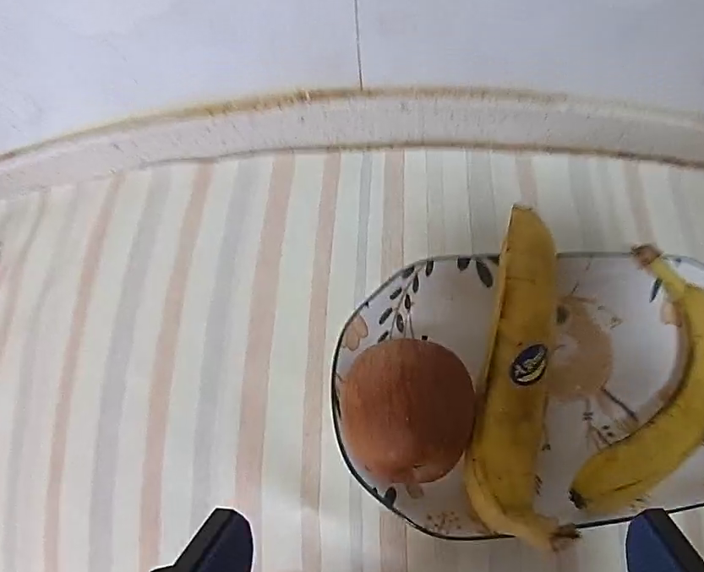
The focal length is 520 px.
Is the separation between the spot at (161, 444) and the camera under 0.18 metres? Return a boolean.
False
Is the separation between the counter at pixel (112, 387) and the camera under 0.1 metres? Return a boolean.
False
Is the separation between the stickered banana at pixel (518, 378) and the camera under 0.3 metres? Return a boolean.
True
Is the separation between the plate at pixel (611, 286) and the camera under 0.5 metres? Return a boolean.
True
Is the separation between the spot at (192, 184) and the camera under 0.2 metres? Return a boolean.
False
